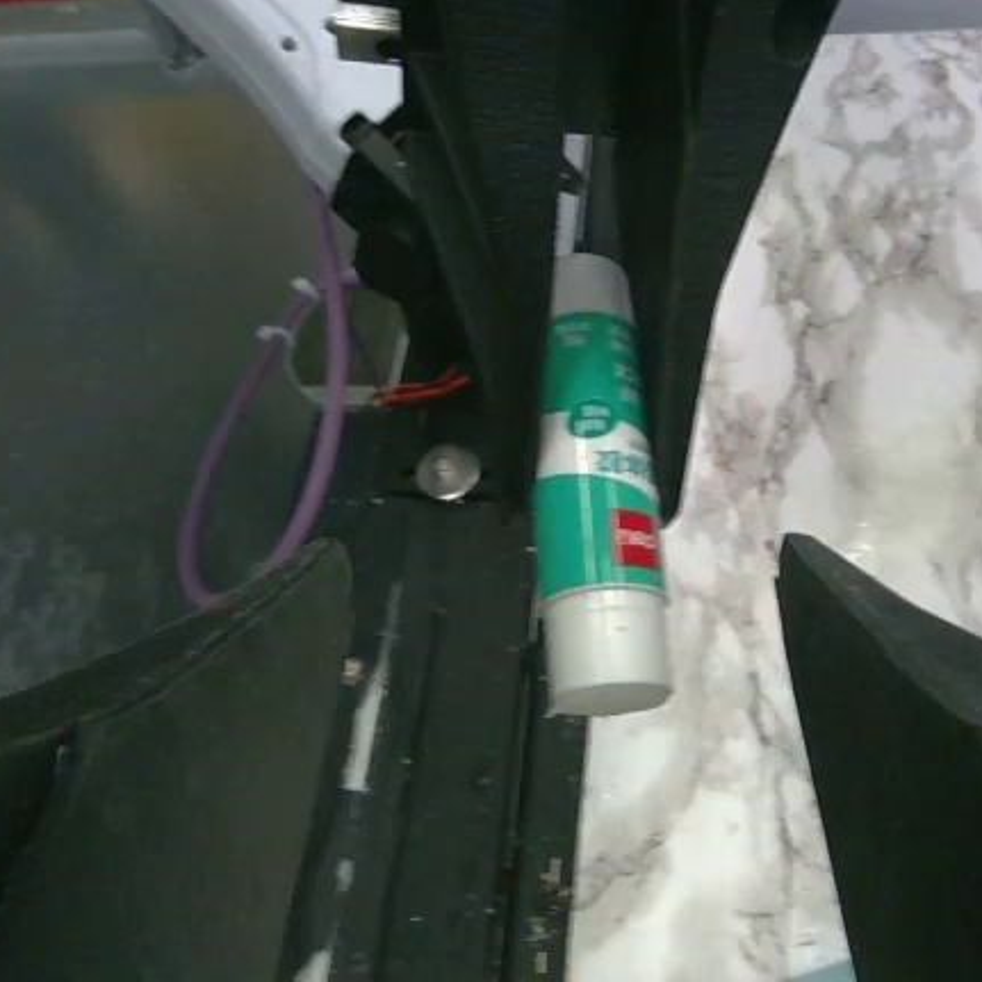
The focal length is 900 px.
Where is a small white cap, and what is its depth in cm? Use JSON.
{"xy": [604, 634], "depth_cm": 12.2}
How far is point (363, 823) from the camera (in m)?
0.355
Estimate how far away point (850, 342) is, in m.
0.449
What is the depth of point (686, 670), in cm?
37.3
